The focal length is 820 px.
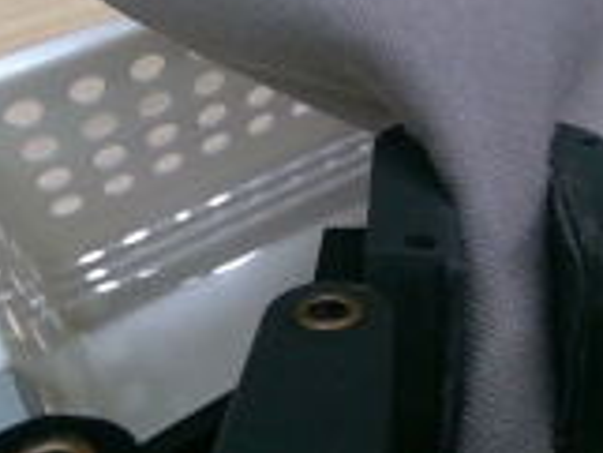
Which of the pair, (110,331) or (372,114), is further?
(110,331)

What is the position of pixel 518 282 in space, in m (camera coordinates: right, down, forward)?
(0.024, 0.006, 0.087)

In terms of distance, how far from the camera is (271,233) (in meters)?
0.261

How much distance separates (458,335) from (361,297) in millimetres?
14

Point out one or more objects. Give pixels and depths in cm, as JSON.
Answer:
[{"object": "basket", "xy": [5, 207], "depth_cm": 21.7}]

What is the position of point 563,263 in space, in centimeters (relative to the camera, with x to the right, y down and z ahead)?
(2.7, 0.4, 8.3)

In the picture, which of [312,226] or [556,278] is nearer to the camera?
[556,278]

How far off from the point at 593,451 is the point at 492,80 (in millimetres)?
42

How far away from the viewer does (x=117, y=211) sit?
0.803 ft

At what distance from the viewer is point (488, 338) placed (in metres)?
0.086

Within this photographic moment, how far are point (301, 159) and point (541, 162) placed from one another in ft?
0.559

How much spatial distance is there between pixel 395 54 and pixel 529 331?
34mm

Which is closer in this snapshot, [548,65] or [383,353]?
[383,353]

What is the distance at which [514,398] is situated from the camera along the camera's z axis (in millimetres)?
85

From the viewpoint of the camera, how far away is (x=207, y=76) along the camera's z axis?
21.5cm

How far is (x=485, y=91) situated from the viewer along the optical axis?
92mm

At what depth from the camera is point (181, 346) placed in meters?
0.247

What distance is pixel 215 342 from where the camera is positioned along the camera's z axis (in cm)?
24.7
